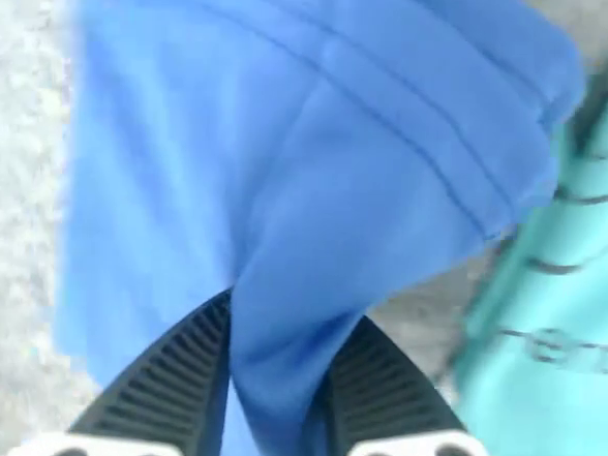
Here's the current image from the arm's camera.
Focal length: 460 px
- Taking depth into account, what's the distance between point x=367, y=447 and point x=164, y=109? Answer in inches. Leave out the unit.
= 4.6
- Is point x=418, y=304 at less than 10 inches from the camera? Answer yes or no.
= yes
- Given point x=163, y=83 and point x=65, y=376, return the one closer to the camera.
= point x=163, y=83
- Does point x=579, y=341 sit beyond the 4 inches mark from the camera? Answer yes or no.
= yes
- Point x=367, y=447 is how far from the camera? Answer in inches. Leave out the unit.
= 3.0
